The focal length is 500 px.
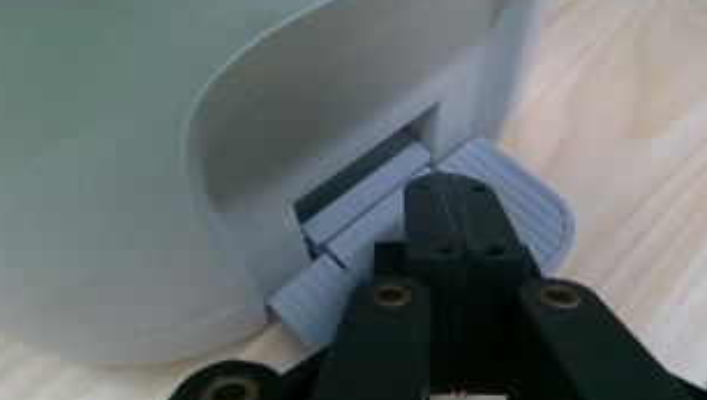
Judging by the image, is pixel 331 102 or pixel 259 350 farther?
pixel 259 350

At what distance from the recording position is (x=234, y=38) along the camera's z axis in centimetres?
5.4

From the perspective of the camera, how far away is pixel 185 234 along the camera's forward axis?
0.243ft

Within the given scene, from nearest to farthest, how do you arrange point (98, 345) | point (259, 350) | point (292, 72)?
point (292, 72), point (98, 345), point (259, 350)

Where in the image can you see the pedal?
(514, 220)

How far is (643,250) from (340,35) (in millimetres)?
96

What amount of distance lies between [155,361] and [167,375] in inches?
0.43

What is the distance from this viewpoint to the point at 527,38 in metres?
0.111

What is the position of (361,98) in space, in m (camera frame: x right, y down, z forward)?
(0.002, -0.018, 0.090)

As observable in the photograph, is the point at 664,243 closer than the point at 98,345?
No

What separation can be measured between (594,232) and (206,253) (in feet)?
0.315

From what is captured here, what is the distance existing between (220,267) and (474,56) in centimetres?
6.9

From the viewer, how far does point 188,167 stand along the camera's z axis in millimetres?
65

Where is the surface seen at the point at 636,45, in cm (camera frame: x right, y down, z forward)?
(9.9, -5.4, 16.5)

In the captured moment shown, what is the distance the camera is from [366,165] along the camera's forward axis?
0.416ft

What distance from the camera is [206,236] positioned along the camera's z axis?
3.02 inches

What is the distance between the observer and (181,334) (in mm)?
97

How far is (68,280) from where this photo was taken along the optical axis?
0.074m
